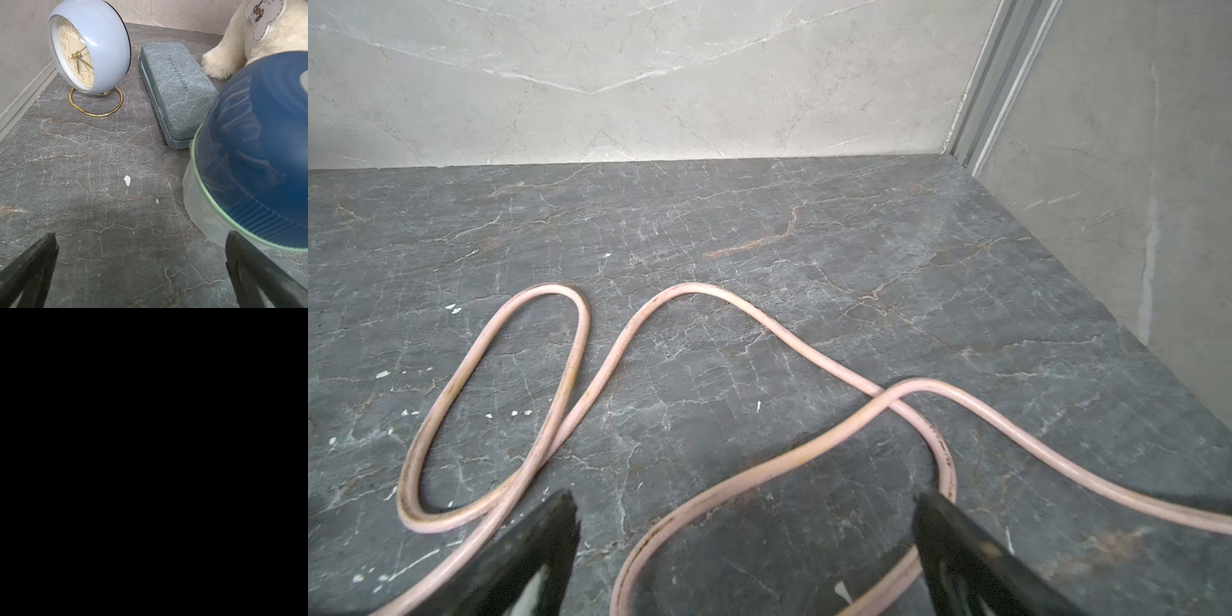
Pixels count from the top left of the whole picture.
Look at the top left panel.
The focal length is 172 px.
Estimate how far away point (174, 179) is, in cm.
17.1
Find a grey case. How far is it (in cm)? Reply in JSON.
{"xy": [177, 90], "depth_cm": 19.5}
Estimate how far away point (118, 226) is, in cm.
14.6
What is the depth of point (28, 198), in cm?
15.9
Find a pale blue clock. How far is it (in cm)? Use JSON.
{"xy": [89, 50], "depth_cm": 16.6}
